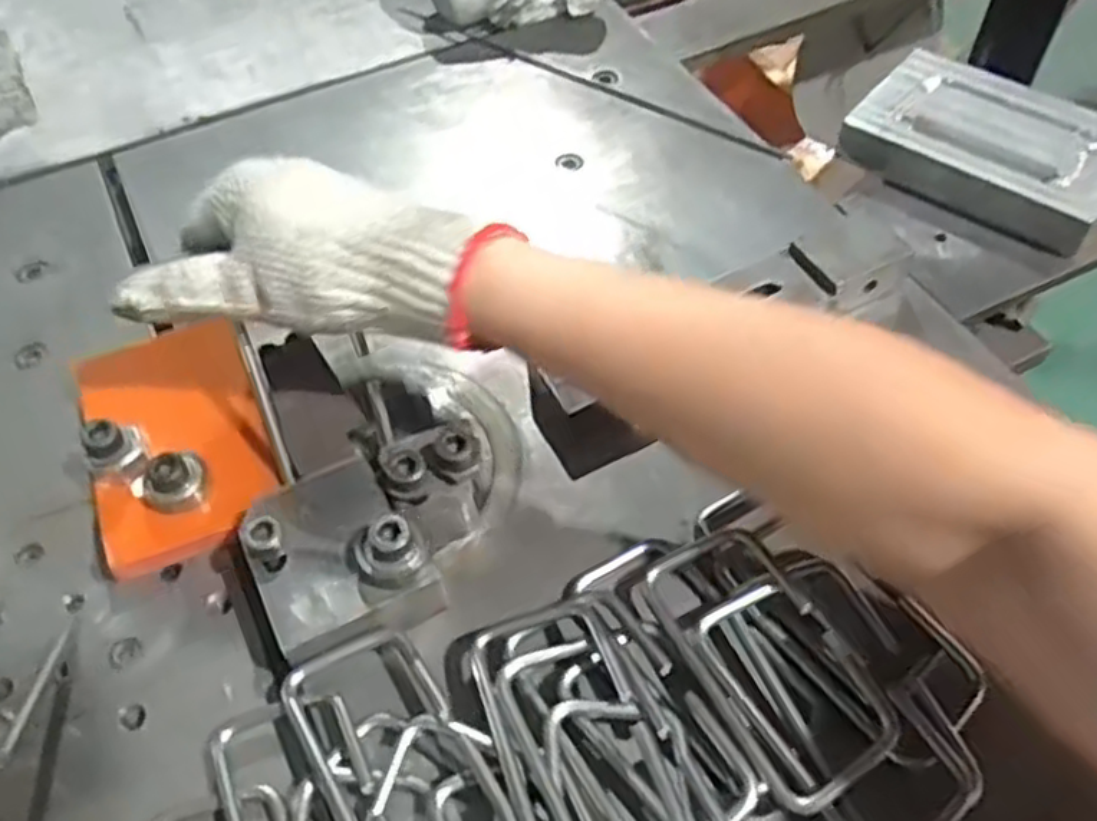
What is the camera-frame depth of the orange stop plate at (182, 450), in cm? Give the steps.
Edge pixels: (146, 340), (208, 550)
Physical span parallel to the image plane ≈ 10.1 cm
Apparent span = √((208 − 146)² + (550 − 340)²) = 219 px
Focal length ≈ 910 px
Distance = focal length × physical span ÷ apparent span = 910 × 10.1 ÷ 219 = 42.0 cm
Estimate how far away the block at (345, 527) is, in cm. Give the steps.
Edge pixels: (238, 543), (484, 452)
Physical span parallel to the image plane ≈ 10.6 cm
Apparent span = √((484 − 238)² + (543 − 452)²) = 262 px
Distance = focal length × physical span ÷ apparent span = 910 × 10.6 ÷ 262 = 36.8 cm
